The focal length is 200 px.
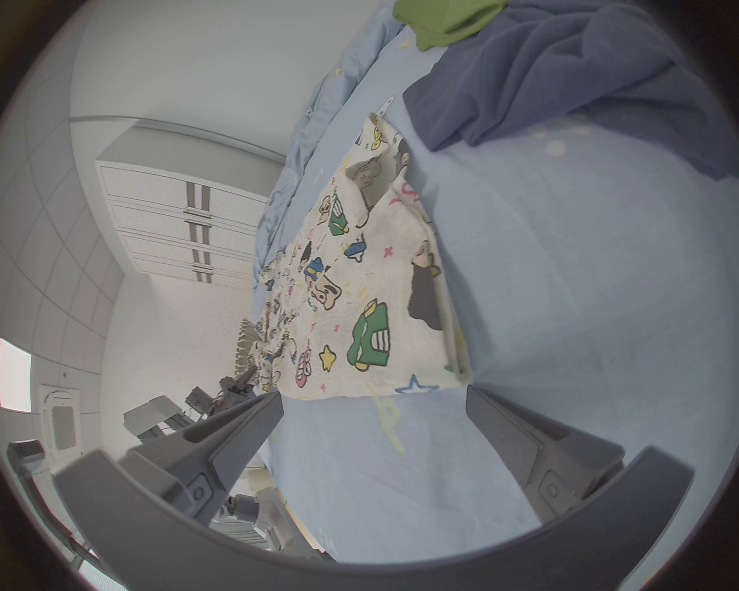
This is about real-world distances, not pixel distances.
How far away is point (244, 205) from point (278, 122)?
701mm

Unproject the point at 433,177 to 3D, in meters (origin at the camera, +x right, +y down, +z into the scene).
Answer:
(0.046, -0.084, 0.126)

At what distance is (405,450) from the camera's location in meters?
0.10

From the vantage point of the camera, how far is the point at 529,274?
0.07m

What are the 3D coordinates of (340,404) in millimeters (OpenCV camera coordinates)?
(-25, 97, 163)

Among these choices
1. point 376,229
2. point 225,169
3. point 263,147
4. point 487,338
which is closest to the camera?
point 487,338

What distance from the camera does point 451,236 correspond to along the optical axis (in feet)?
0.35

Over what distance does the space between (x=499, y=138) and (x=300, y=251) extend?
13.54 inches

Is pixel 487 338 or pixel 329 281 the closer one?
pixel 487 338

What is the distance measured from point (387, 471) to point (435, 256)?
0.14 metres

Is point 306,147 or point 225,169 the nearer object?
point 306,147

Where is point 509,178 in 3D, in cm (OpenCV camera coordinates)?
(7.2, -6.0, 8.0)

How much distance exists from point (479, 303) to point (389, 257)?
65 mm

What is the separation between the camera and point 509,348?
72 millimetres

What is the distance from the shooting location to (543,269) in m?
0.07

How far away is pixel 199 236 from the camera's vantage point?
1.38 metres

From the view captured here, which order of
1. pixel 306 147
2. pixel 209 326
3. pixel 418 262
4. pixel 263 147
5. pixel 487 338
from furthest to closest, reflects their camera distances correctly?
pixel 209 326, pixel 263 147, pixel 306 147, pixel 418 262, pixel 487 338

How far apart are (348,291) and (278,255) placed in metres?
0.42

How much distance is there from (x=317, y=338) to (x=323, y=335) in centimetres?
1.0

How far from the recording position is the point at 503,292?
0.08m

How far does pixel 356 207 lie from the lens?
0.455 feet

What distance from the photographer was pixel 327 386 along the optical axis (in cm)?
16.1

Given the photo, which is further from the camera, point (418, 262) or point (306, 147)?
point (306, 147)
